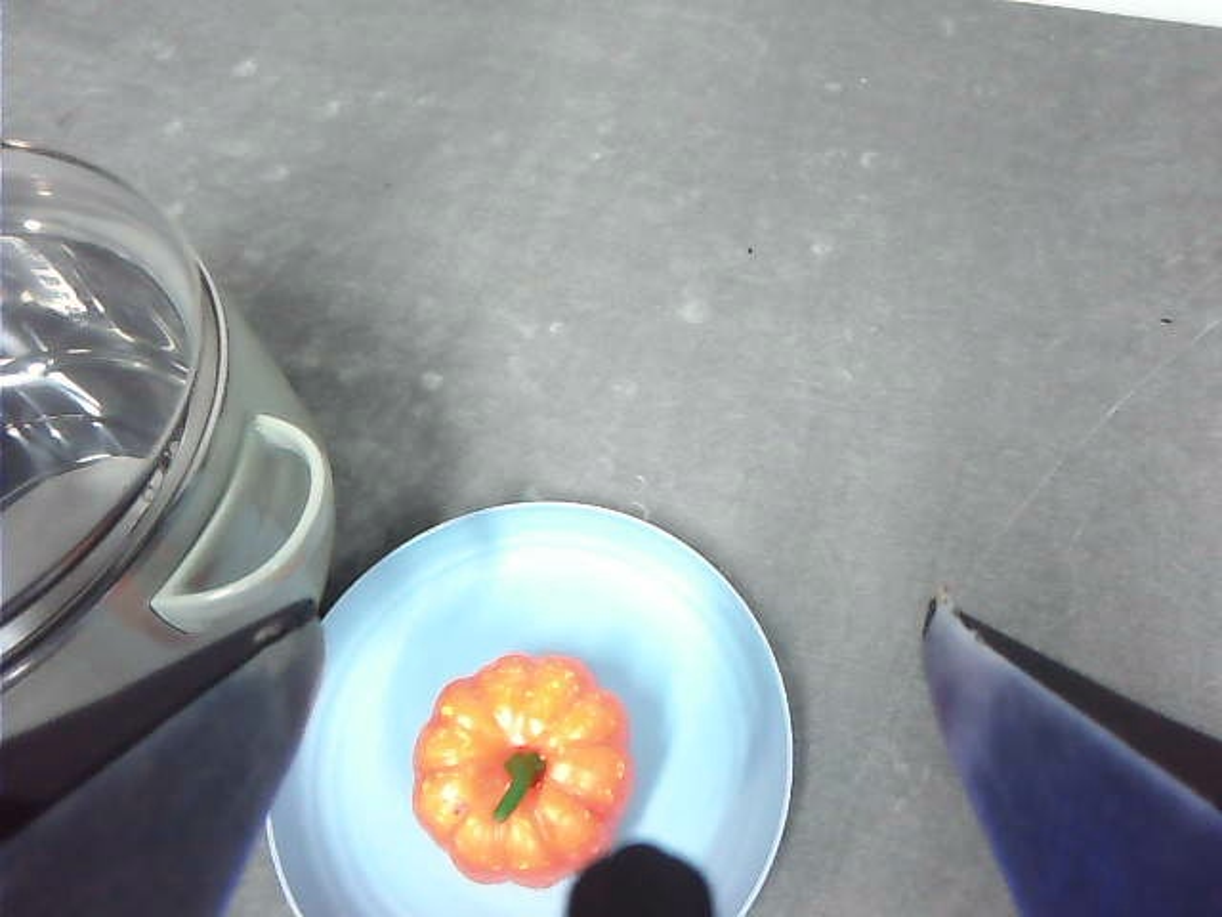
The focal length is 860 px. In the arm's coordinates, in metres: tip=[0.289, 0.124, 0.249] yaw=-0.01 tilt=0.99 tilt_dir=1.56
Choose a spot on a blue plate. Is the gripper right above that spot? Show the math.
Blue plate: at (592, 583)
Spot straight below the gripper: (614, 887)
Error right in the image ~ -0.011 m
Error up in the image ~ 0.120 m
Image right, in the arm's axes = (cos(yaw), sin(yaw)) = (cos(-0.01), sin(-0.01)) = (1.000, -0.010)
Image up, in the arm's axes = (-sin(yaw), cos(yaw)) = (0.010, 1.000)
Move = error right * image right + error up * image up = -0.011 * (1.000, -0.010) + 0.120 * (0.010, 1.000) = (-0.010, 0.120) m
Target = tip + move = (0.289, 0.124) + (-0.010, 0.120) = (0.279, 0.244) m
Length of the move = sqrt((-0.010)**2 + 0.120**2) = 0.120 m
Lined up (within 0.02 m)? 0.120 >= 0.02, so no
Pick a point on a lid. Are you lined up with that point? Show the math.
Lid: at (100, 306)
Spot straight below the gripper: (614, 887)
Error right in the image ~ -0.219 m
Error up in the image ~ 0.204 m
Image right, in the arm's axes = (cos(yaw), sin(yaw)) = (cos(-0.01), sin(-0.01)) = (1.000, -0.010)
Image up, in the arm's axes = (-sin(yaw), cos(yaw)) = (0.010, 1.000)
Move = error right * image right + error up * image up = -0.219 * (1.000, -0.010) + 0.204 * (0.010, 1.000) = (-0.217, 0.206) m
Target = tip + move = (0.289, 0.124) + (-0.217, 0.206) = (0.072, 0.330) m
Length of the move = sqrt((-0.217)**2 + 0.206**2) = 0.299 m
Lined up (within 0.02 m)? 0.299 >= 0.02, so no
